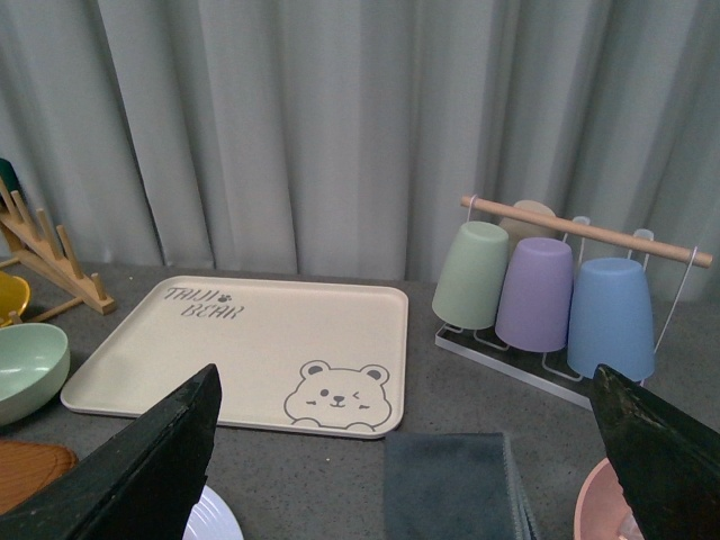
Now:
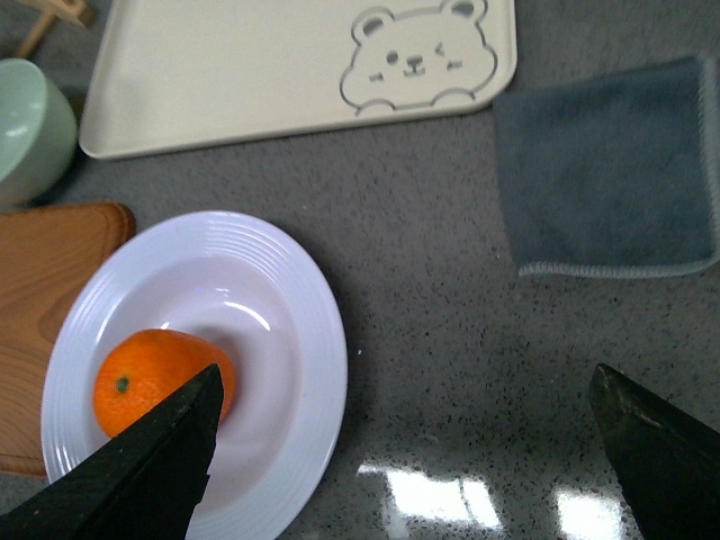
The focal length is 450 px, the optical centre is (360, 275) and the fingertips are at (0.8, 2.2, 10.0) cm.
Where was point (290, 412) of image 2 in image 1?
out of view
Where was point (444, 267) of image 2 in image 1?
out of view
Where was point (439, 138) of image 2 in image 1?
[347, 453]
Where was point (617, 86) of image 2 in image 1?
[460, 441]
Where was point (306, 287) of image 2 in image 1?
out of view
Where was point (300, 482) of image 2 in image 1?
out of view
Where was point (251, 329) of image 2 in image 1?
out of view
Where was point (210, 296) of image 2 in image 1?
out of view
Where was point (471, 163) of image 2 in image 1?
[367, 475]
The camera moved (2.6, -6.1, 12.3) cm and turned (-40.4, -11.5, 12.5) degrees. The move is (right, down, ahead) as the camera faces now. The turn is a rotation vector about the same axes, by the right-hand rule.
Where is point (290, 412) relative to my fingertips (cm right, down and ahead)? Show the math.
Match in image 1: out of view, so can't triangulate
Depth by eye: about 25.4 cm
Right of the camera = (x - centre x) * depth / focal length = (290 - 360) * 25.4 / 450 = -4.0 cm
Down from the camera = (y - centre y) * depth / focal length = (412 - 275) * 25.4 / 450 = 7.7 cm
Offset = (right, down, depth) - fingertips = (-4.0, 7.7, 25.4) - (0.8, 2.2, 10.0) = (-4.8, 5.5, 15.4) cm
Is that point where the fingertips would close? no
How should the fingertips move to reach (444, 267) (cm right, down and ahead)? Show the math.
Match in image 1: out of view, so can't triangulate
Depth by eye: about 27.5 cm
Right of the camera = (x - centre x) * depth / focal length = (444 - 360) * 27.5 / 450 = 5.1 cm
Down from the camera = (y - centre y) * depth / focal length = (267 - 275) * 27.5 / 450 = -0.5 cm
Offset = (right, down, depth) - fingertips = (5.1, -0.5, 27.5) - (0.8, 2.2, 10.0) = (4.3, -2.7, 17.5) cm
Is that point where the fingertips would close? no
